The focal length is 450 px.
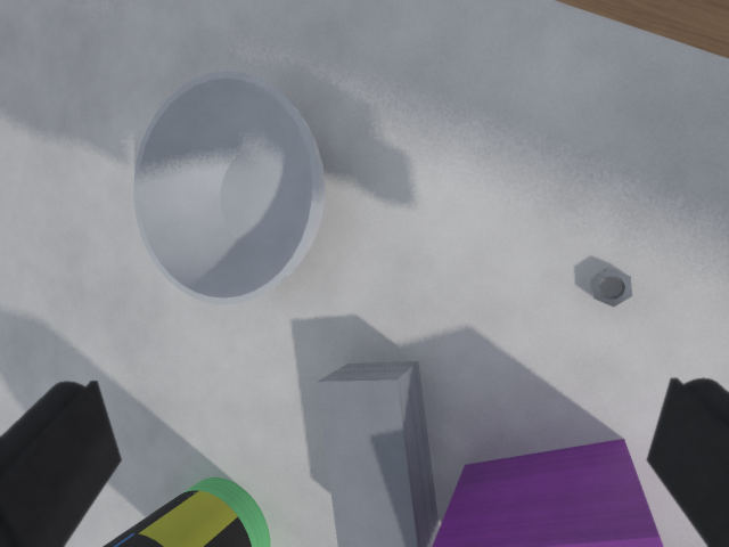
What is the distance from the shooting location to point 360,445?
0.611 feet

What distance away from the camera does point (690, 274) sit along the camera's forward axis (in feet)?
0.542

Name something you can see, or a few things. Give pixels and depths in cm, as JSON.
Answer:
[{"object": "nut", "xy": [616, 299], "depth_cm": 16.9}, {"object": "block", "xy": [378, 455], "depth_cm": 18.3}]

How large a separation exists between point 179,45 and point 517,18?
178mm

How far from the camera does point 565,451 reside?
182mm

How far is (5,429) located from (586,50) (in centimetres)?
43.1

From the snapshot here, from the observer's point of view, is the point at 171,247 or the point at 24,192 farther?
the point at 24,192

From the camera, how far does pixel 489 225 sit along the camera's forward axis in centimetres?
19.2

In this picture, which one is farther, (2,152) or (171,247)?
(2,152)

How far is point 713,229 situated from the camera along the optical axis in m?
0.162

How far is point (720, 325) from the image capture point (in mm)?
163

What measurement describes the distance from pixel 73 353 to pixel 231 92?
0.687 feet

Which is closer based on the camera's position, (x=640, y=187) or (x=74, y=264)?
(x=640, y=187)

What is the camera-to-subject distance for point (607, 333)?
0.580ft

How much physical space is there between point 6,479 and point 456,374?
164 millimetres

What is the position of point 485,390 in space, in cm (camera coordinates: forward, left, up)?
(19.6, -5.2, -5.1)

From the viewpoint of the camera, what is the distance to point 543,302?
18.5 cm

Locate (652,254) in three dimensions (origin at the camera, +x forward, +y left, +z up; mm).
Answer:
(170, -107, 7)
